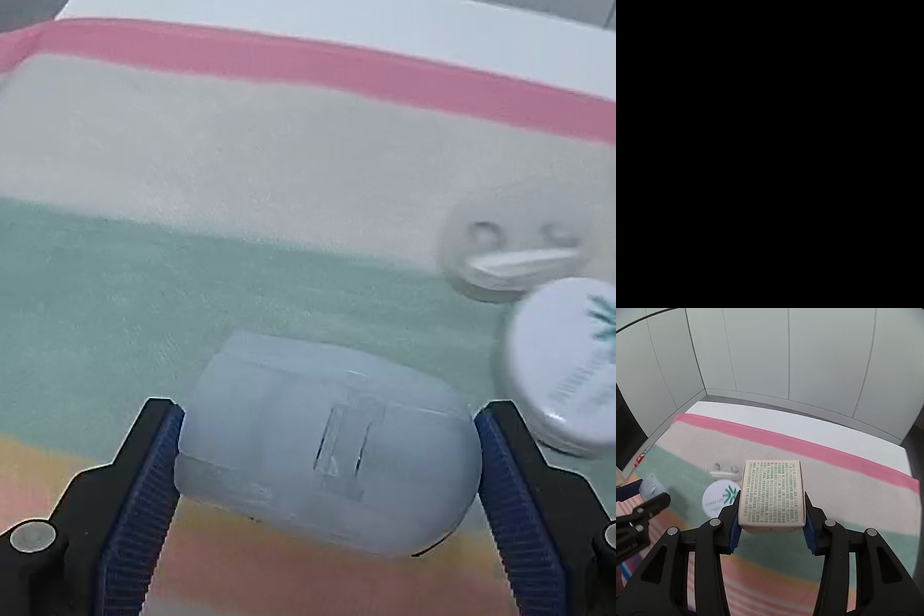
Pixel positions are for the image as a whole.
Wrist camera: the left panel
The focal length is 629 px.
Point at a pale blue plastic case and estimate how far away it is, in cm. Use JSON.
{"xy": [330, 455], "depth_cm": 10.8}
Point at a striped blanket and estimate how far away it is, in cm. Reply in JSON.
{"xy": [228, 179], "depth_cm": 22.2}
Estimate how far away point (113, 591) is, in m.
0.070
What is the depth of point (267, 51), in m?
0.266
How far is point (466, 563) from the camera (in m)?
0.153
